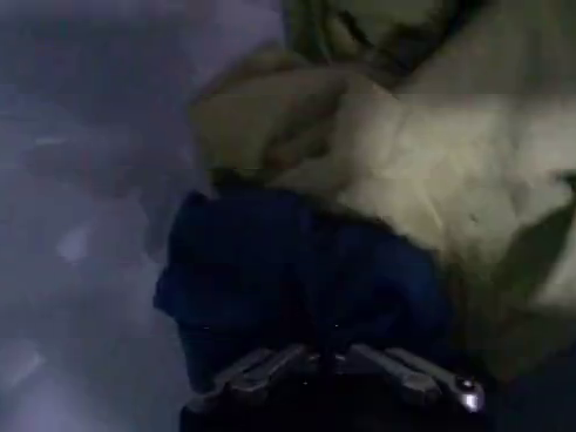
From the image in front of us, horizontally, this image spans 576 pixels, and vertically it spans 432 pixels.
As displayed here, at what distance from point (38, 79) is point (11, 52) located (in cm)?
1.4

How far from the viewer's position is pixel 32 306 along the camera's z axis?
173 mm

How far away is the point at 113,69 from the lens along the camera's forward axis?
0.593ft

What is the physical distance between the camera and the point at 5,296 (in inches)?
6.68

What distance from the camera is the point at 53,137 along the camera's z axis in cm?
17.4

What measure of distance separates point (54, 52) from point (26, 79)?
0.055 feet

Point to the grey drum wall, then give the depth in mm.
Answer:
(40, 176), 173 mm

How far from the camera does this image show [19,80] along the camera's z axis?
169 millimetres

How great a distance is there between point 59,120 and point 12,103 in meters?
0.018

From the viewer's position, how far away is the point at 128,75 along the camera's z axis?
183 mm

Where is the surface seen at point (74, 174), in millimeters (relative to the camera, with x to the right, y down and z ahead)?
(-96, -19, 177)

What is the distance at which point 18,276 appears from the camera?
0.561 feet

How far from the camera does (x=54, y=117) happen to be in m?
0.174

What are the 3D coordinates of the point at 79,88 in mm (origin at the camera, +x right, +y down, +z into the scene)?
(-94, -57, 177)

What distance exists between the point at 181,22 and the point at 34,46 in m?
0.064
